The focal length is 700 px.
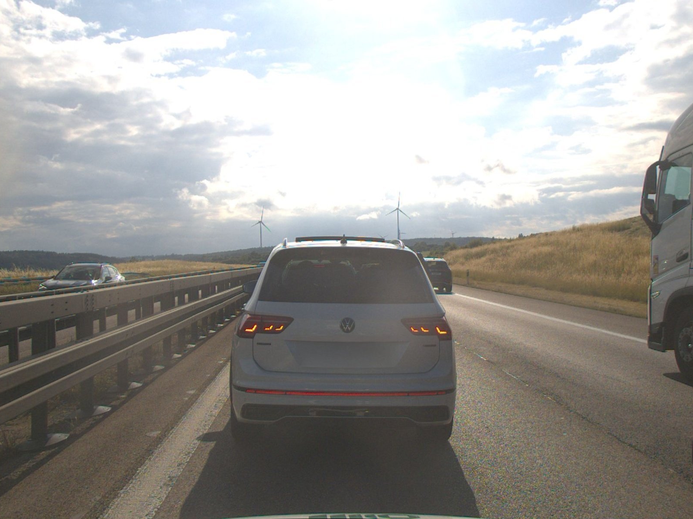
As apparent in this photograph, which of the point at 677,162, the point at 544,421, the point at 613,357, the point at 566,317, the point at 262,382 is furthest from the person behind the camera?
the point at 566,317

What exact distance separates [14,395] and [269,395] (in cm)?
174

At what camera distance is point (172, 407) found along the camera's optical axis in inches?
280

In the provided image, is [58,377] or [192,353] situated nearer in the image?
[58,377]

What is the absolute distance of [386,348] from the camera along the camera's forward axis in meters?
5.36

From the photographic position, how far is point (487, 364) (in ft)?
33.6

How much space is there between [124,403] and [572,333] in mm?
10284

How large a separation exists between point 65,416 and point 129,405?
0.76 meters

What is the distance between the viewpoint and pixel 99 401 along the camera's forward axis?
8.14 meters

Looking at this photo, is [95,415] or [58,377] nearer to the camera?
[58,377]

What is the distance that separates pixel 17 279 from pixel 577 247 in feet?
145

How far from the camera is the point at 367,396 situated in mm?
4902

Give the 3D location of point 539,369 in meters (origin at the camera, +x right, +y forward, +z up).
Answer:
(2.70, 9.91, -1.47)

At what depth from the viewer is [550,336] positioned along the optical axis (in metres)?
14.1

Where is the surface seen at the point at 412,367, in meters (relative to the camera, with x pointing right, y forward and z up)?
(0.47, 5.01, -0.74)

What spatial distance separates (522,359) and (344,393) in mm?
6472

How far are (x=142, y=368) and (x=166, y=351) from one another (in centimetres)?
105

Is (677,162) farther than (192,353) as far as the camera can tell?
No

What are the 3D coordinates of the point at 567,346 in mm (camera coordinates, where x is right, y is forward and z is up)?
(3948, 12644, -1482)

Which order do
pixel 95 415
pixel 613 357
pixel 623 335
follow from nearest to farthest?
pixel 95 415 → pixel 613 357 → pixel 623 335

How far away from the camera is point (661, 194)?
9617 mm

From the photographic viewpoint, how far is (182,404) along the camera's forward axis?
7.23 metres

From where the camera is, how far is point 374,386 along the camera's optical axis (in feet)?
17.0
